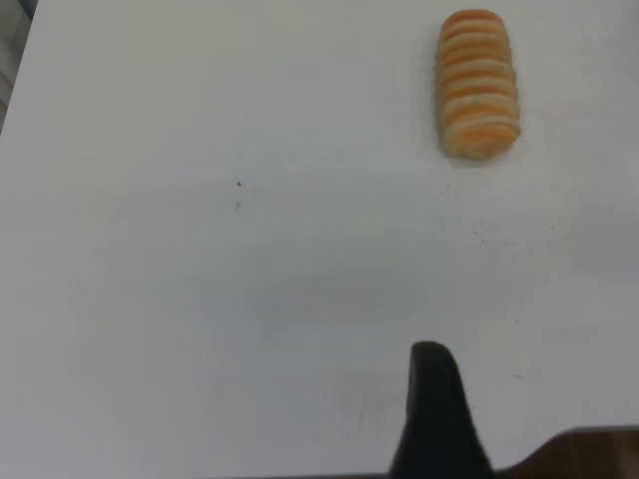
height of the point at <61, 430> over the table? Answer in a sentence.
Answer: Its height is 0.0 cm.
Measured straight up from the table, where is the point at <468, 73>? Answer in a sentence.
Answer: Its height is 3.5 cm.
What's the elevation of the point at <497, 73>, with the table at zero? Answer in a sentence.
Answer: Its height is 3.5 cm.
